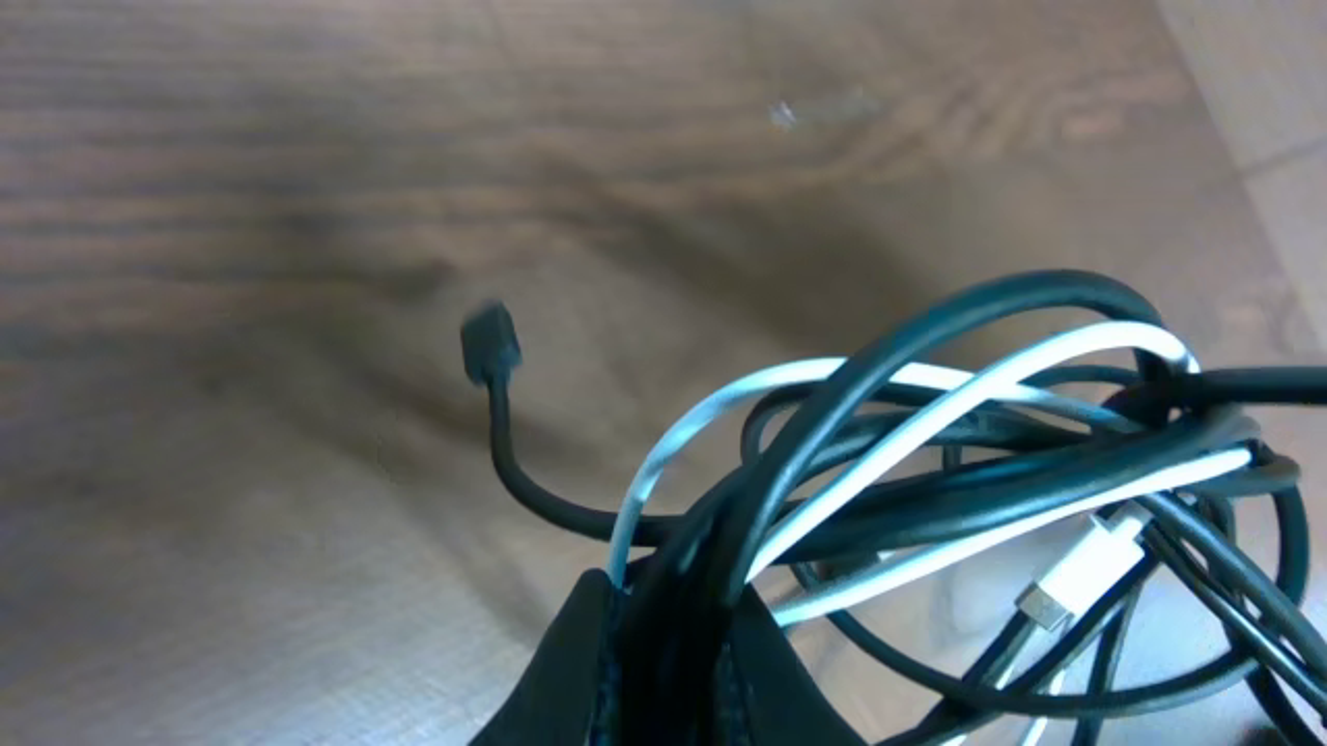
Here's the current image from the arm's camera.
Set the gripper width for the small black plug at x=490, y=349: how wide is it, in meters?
Approximately 0.018 meters
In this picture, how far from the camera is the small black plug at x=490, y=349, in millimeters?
Approximately 230 millimeters
